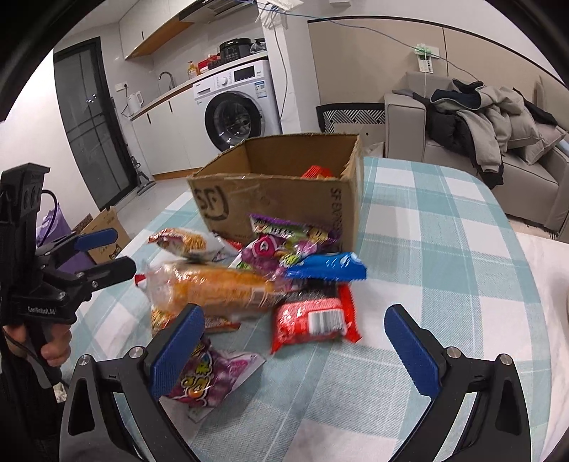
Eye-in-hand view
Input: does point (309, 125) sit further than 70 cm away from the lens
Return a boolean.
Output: true
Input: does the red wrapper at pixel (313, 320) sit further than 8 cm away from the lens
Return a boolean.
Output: true
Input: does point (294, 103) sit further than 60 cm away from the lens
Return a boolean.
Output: true
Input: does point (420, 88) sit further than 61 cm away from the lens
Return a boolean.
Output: true
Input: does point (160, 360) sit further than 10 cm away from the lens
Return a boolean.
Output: false
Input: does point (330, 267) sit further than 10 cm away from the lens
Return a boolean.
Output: true
